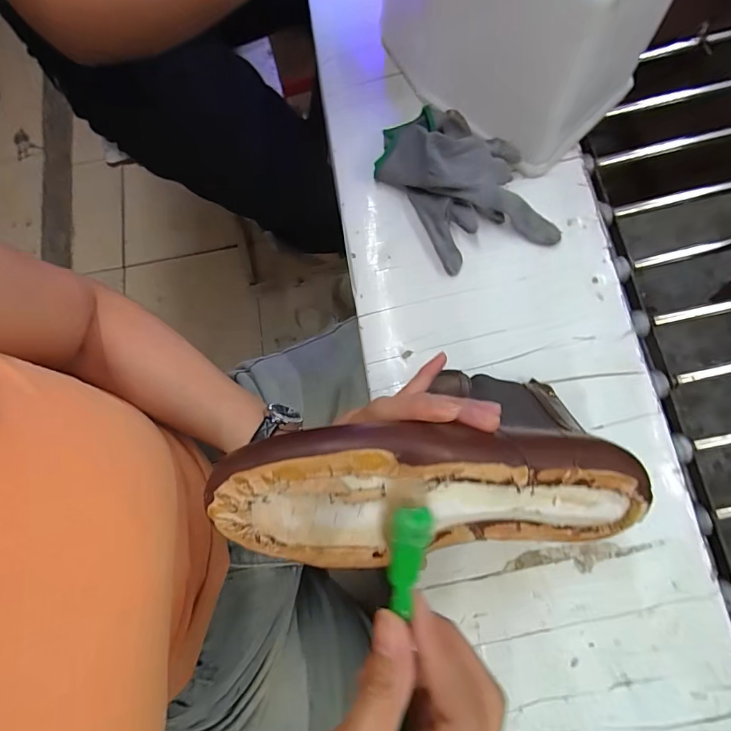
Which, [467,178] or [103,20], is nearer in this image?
[467,178]

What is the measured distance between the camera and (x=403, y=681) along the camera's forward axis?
17.4 cm

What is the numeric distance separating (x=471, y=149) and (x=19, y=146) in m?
1.82

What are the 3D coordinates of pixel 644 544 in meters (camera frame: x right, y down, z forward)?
(0.213, 0.137, 0.336)

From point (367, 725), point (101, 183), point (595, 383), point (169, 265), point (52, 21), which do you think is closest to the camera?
point (367, 725)

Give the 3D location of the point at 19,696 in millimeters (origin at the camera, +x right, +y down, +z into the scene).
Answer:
(-124, 118, 157)

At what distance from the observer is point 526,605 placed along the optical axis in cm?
33.5

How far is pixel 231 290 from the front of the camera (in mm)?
1314

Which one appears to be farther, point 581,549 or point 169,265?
point 169,265

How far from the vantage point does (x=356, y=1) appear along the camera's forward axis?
462mm

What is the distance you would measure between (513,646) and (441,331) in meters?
0.25

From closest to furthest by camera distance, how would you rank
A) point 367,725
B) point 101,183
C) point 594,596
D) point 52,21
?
point 367,725 < point 594,596 < point 52,21 < point 101,183

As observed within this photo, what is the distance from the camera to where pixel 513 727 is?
0.31m

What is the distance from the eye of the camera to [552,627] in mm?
329

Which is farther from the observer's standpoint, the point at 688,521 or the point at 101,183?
the point at 101,183

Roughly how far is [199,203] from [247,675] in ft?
4.72

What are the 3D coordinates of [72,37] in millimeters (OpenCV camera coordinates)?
(-283, -317, 425)

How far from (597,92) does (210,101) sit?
49.7 centimetres

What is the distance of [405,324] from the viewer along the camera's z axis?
1.295 feet

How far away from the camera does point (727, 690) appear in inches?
12.13

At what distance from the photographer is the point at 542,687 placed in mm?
321

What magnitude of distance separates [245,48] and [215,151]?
202 millimetres

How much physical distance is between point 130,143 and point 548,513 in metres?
0.73
